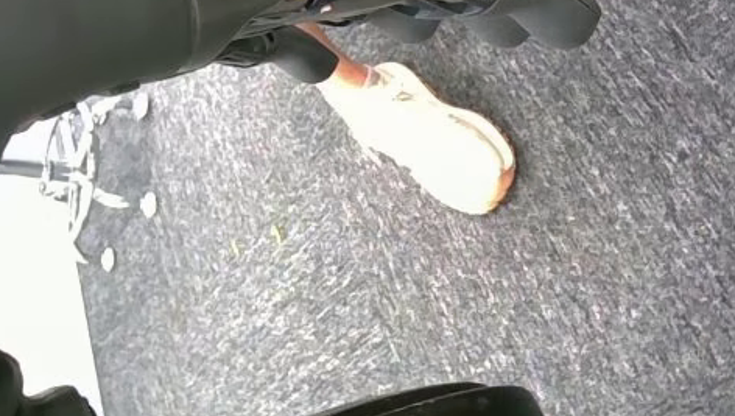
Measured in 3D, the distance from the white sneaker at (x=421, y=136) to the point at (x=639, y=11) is 26.8 cm.
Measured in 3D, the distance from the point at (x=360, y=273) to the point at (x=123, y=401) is 66.8 cm.
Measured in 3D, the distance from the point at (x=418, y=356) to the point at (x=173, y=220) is 62.2 cm.
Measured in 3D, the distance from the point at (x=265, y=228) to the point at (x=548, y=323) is 50.2 cm.
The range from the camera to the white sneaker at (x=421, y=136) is 77.6 cm.
